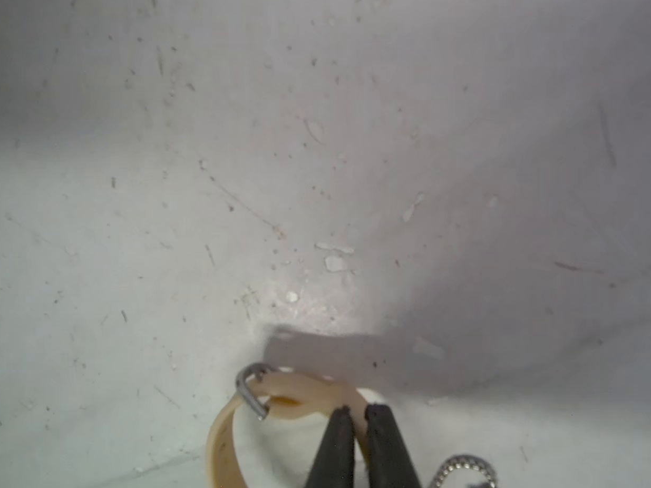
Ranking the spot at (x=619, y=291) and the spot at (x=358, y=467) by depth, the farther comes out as the spot at (x=358, y=467).
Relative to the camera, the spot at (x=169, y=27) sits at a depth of 0.099 meters.
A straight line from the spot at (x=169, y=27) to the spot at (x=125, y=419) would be 0.138 meters long.
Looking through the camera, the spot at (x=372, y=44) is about 0.084 meters away.
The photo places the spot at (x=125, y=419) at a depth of 0.154 meters.
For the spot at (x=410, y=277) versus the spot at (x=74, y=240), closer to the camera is the spot at (x=410, y=277).
